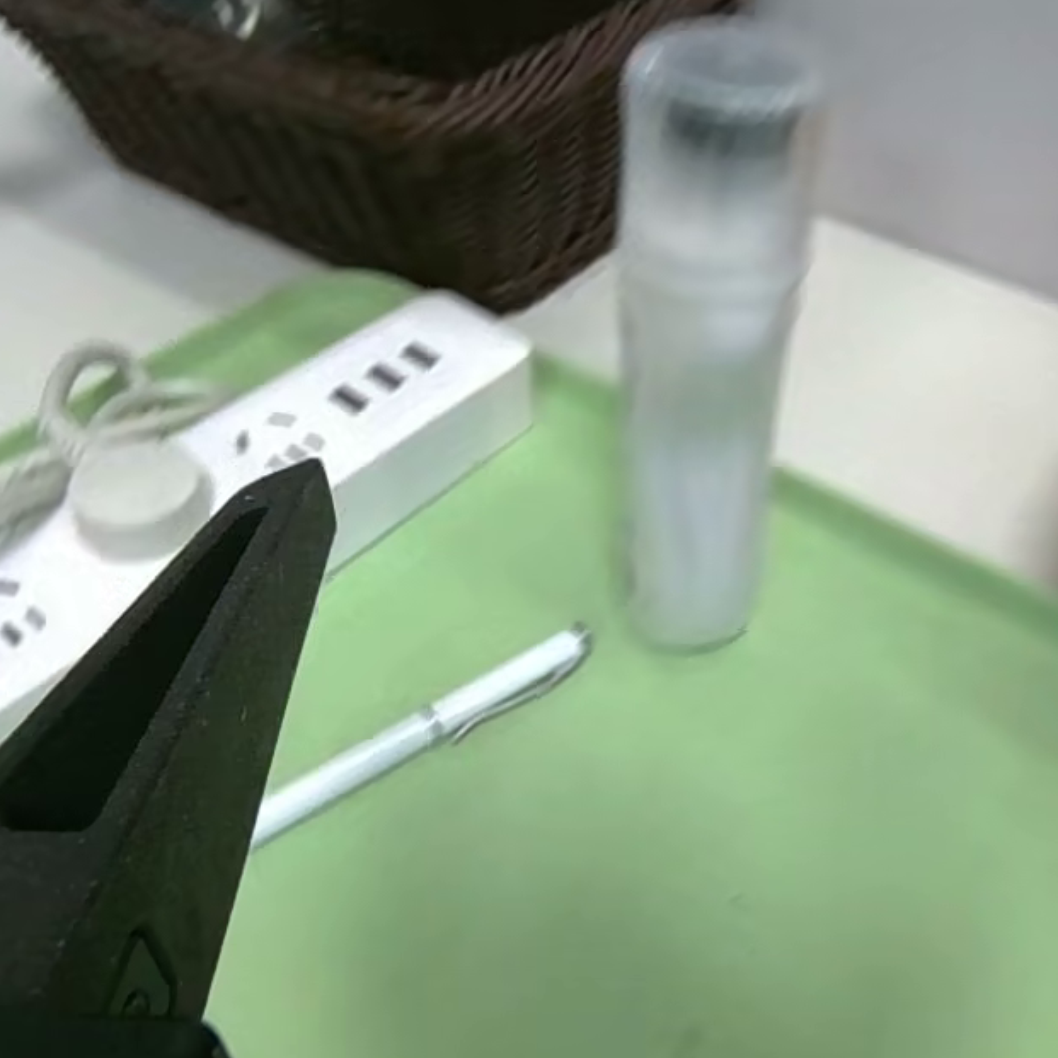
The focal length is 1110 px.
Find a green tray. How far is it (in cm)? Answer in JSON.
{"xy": [845, 878], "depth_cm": 25.5}
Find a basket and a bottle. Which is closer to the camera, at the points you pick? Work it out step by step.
Basket: at (399, 140), depth ≈ 32.5 cm
Bottle: at (718, 77), depth ≈ 19.9 cm
Depths: 19.9 < 32.5
Closer: bottle
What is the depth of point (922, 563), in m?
0.326
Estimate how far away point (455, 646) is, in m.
0.301
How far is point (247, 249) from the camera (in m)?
0.463
